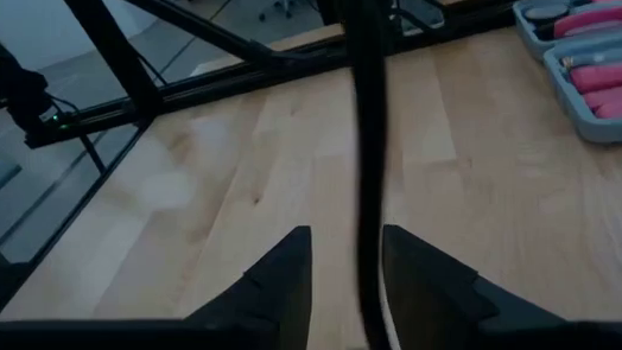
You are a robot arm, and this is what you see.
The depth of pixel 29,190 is 246.3 cm.
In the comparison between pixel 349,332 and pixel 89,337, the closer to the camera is pixel 89,337.
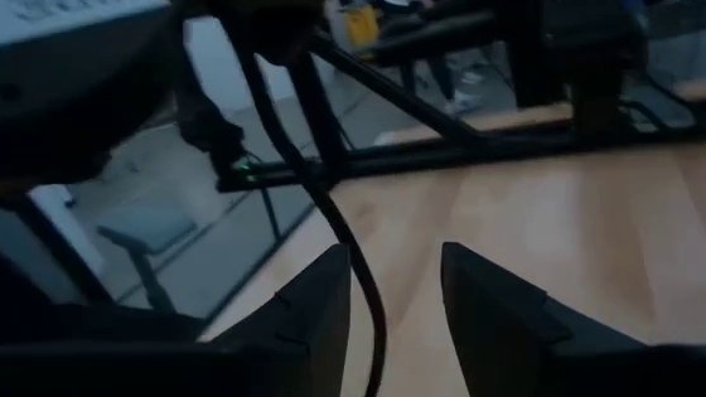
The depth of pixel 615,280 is 29.8 cm.
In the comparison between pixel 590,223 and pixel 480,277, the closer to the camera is pixel 480,277.
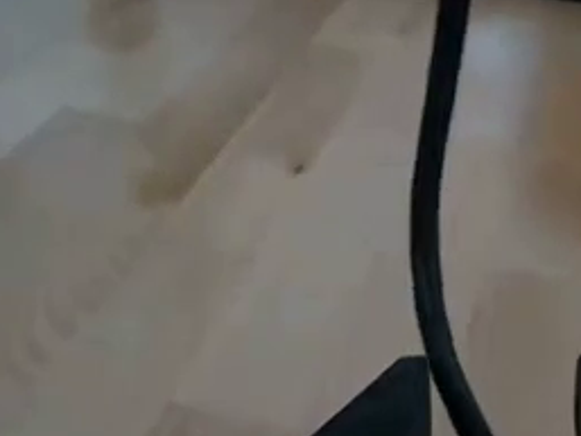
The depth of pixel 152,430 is 23.0 cm.
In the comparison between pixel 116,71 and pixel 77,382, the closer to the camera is pixel 77,382.
